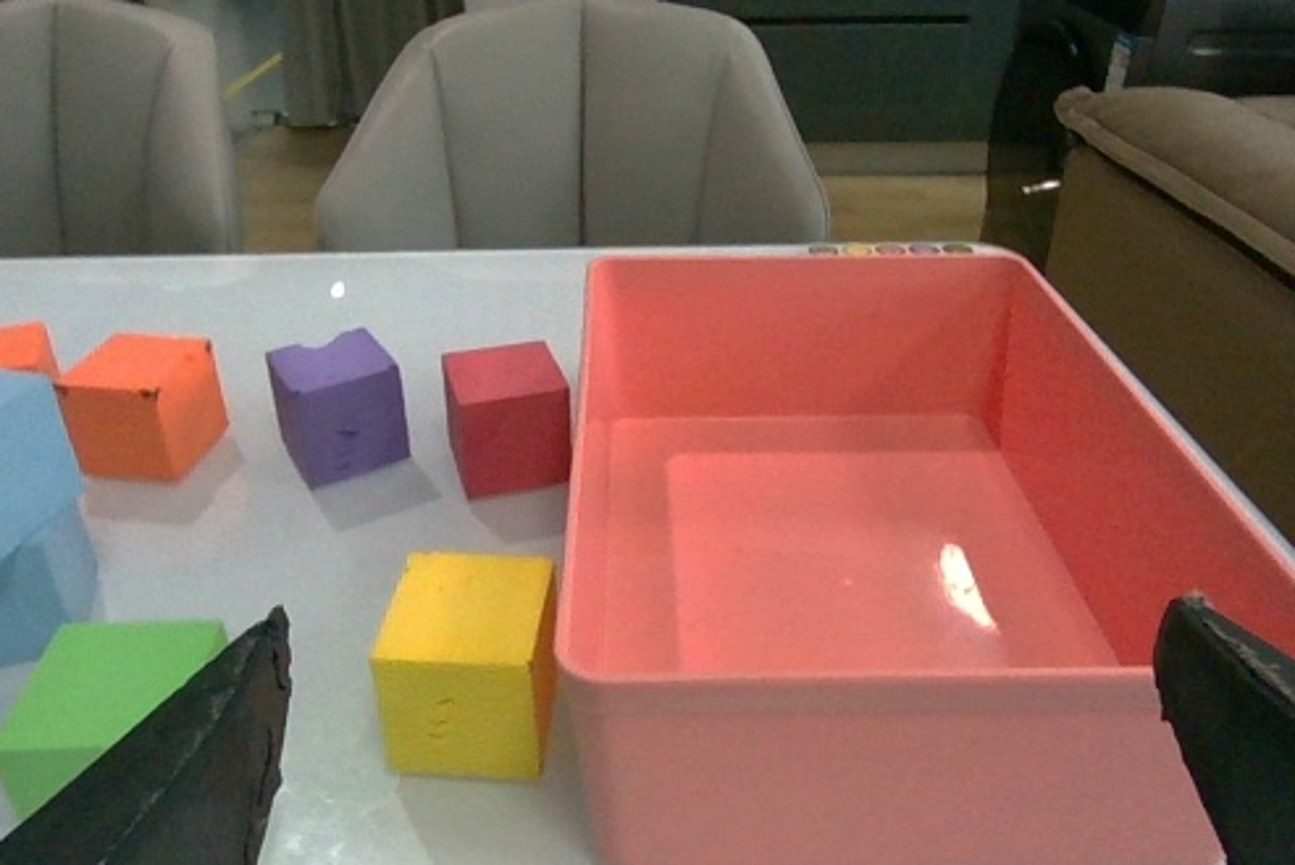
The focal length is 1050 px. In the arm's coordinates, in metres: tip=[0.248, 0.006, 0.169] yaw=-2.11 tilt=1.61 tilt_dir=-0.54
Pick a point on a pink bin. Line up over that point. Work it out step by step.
Pink bin: at (912, 769)
Where the gripper would land: below the picture
Offset right in the picture ≈ 0.085 m
Offset up in the picture ≈ 0.159 m
Picture right, in the arm's axes = (cos(yaw), sin(yaw)) = (cos(-2.11), sin(-2.11)) = (-0.513, -0.858)
Picture up, in the arm's axes = (-sin(yaw), cos(yaw)) = (0.858, -0.513)
Move = offset right · picture right + offset up · picture up = 0.085 · (-0.513, -0.858) + 0.159 · (0.858, -0.513) = (0.093, -0.154) m
Goal = tip + move = (0.248, 0.006) + (0.093, -0.154) = (0.341, -0.148) m
Distance to move = √(0.093² + (-0.154)²) = 0.180 m
Already lined up (within 0.02 m)? 0.180 ≥ 0.02, so no
